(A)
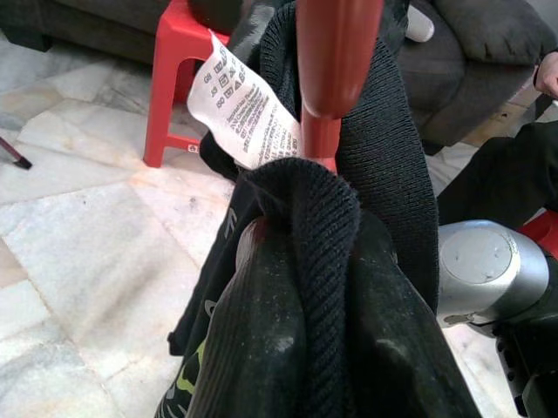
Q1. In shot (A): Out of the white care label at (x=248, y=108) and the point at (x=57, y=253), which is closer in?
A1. the white care label at (x=248, y=108)

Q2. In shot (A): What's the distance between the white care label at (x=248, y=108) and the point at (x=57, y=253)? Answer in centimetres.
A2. about 89.1 cm

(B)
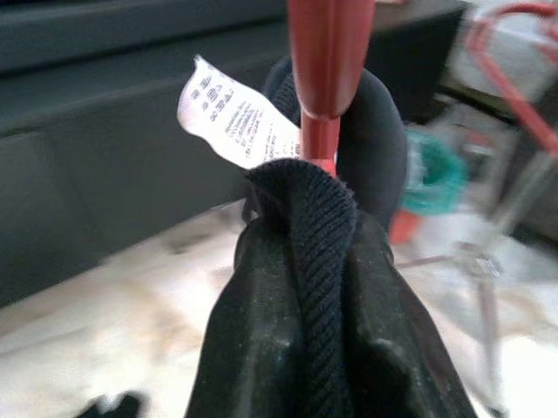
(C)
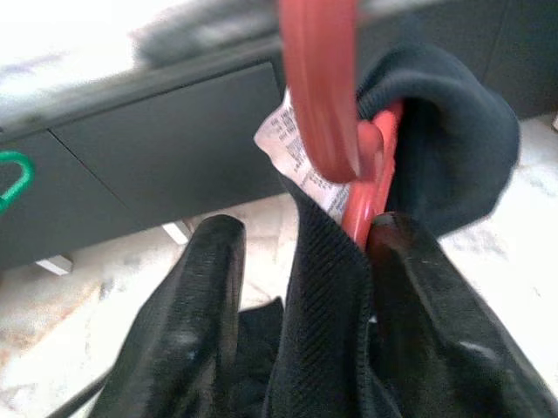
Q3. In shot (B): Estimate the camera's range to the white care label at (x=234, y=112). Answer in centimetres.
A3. about 10.8 cm

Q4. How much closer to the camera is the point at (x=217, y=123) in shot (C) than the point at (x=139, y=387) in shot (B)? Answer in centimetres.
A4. 17.1 cm

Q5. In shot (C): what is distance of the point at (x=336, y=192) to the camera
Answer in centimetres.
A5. about 8.7 cm

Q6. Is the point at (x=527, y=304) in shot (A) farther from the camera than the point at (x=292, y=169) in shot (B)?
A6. yes

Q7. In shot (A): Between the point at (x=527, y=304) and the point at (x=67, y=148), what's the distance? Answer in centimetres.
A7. about 109.5 cm

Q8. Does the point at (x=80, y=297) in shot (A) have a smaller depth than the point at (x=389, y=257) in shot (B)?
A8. no

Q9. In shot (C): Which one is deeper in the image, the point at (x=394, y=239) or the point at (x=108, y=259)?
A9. the point at (x=108, y=259)

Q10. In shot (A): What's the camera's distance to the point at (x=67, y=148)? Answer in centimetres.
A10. about 98.5 cm

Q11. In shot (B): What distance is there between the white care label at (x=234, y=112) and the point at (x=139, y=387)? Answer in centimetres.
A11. about 79.6 cm

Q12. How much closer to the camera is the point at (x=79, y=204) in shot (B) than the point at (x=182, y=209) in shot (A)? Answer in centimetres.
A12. 40.3 cm

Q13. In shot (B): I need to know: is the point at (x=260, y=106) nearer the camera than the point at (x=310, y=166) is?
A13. no

